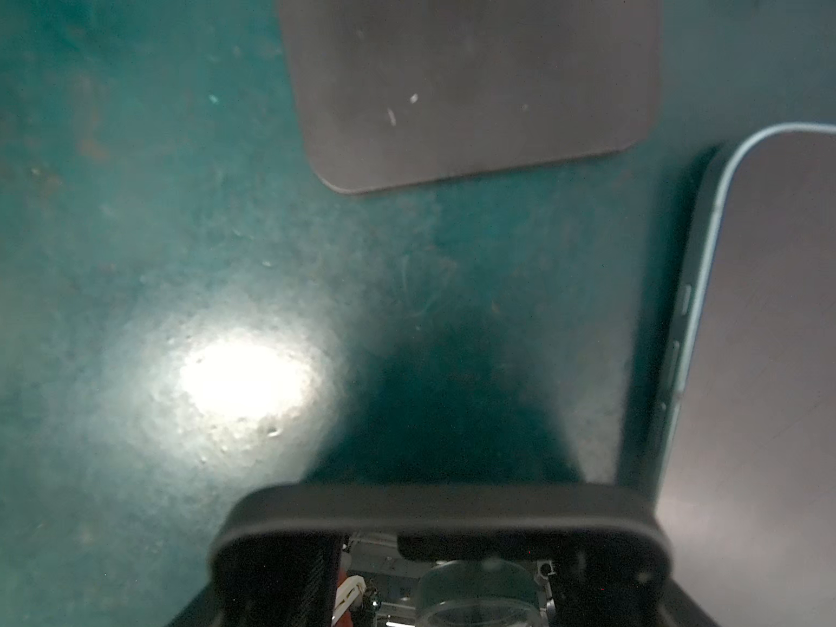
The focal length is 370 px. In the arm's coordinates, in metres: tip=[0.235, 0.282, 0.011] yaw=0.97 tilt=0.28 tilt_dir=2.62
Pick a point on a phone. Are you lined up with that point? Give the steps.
Phone: pixel (795, 481)
Where the gripper would land: (432, 518)
Offset right in the image ≈ 0.091 m
Offset up in the image ≈ 0.012 m
Image right, in the arm's axes = (cos(yaw), sin(yaw)) = (cos(0.97), sin(0.97)) = (0.565, 0.825)
Image up, in the arm's axes = (-sin(yaw), cos(yaw)) = (-0.825, 0.565)
Move = offset right × image right + offset up × image up = 0.091 × (0.565, 0.825) + 0.012 × (-0.825, 0.565) = (0.042, 0.082) m
New position = tip + move = (0.235, 0.282) + (0.042, 0.082) = (0.277, 0.364) m
Distance to move = √(0.042² + 0.082²) = 0.092 m
Lined up (within 0.02 m)? 0.092 ≥ 0.02, so no
